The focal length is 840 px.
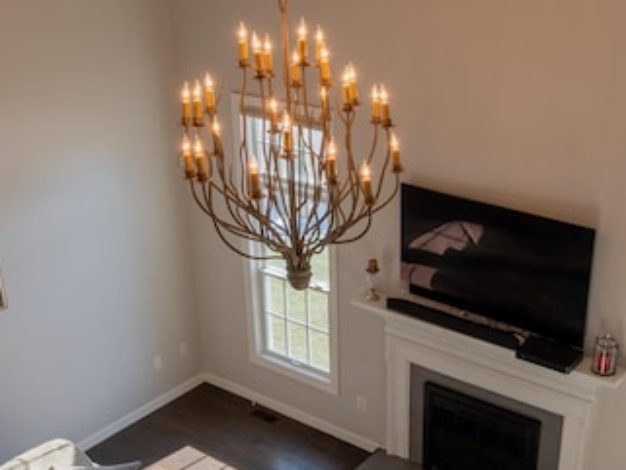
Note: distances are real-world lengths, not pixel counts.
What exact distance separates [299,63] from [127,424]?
4.92 metres

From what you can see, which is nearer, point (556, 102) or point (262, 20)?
point (556, 102)

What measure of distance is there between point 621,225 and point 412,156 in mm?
1482

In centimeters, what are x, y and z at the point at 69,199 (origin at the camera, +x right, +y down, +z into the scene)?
(-177, -25, 635)

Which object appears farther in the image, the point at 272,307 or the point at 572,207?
the point at 272,307

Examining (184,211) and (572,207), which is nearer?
(572,207)

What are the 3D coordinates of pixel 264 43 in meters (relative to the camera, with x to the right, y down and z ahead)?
(-0.17, -0.67, 3.07)

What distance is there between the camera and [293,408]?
721cm

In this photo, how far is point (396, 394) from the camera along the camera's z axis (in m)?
6.29

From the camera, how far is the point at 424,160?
5.63 m

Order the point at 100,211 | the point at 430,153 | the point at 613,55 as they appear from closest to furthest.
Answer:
1. the point at 613,55
2. the point at 430,153
3. the point at 100,211

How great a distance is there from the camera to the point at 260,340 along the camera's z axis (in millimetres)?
7268

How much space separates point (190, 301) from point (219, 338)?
0.42m

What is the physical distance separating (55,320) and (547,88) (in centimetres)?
391

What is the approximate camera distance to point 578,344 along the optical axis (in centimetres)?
522

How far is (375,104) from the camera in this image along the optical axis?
3145 mm

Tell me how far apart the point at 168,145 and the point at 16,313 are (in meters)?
1.78

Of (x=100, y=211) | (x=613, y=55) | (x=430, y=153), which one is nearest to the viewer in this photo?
(x=613, y=55)

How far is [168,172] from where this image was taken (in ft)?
23.1

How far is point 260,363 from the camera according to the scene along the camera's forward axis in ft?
23.9

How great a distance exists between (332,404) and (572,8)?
3.67 m

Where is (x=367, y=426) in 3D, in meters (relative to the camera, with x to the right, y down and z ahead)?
(0.44, 1.54, 6.69)

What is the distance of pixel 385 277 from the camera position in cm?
616
